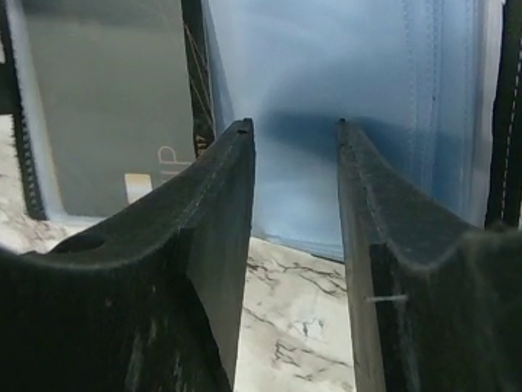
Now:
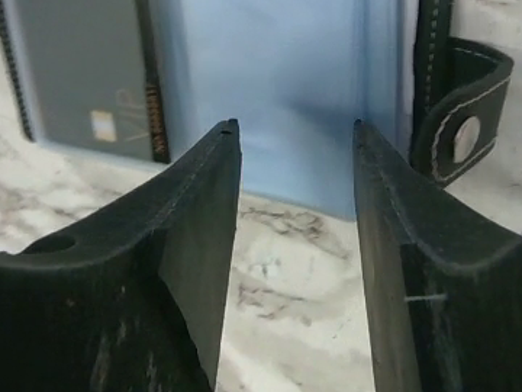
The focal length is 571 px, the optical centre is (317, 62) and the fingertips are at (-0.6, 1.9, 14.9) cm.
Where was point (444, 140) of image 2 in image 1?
out of view
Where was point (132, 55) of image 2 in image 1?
[180, 105]
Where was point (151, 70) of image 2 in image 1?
[204, 122]
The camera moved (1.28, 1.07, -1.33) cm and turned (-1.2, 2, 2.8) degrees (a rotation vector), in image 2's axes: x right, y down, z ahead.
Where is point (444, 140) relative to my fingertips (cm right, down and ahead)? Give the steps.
In image 1: out of view, so can't triangulate
Depth by eye ≈ 12.0 cm
Right of the camera = (x - centre x) × depth / focal length = (444 - 317) × 12.0 / 571 = 2.7 cm
Down from the camera = (y - centre y) × depth / focal length = (140 - 62) × 12.0 / 571 = 1.6 cm
From the fingertips = (right, down, depth) - fingertips = (2.7, 1.6, 12.0) - (-0.6, 1.9, 14.9) = (3.3, -0.3, -2.9) cm
Between the fingers? no
